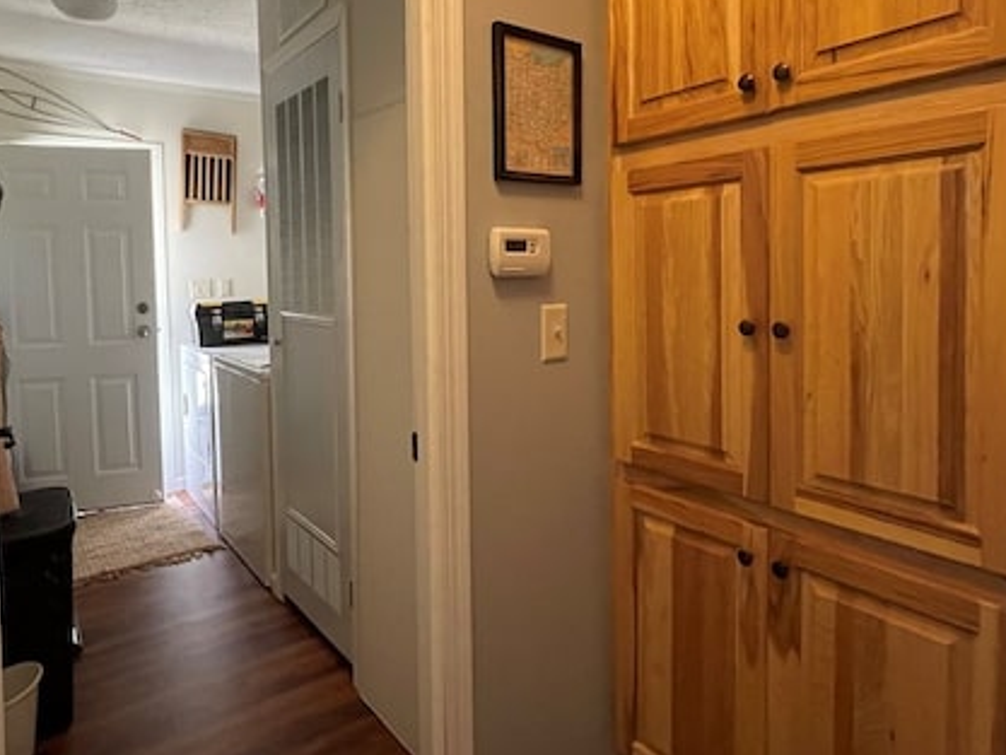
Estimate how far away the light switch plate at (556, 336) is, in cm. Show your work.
Edge pixels: (554, 303), (554, 362)
True size ≈ 13.0 cm
Size in the image = 362 - 303 = 59 px
Focal length ≈ 660 px
Depth = focal length × true size / size in the image = 660 × 13.0 / 59 = 145.4 cm
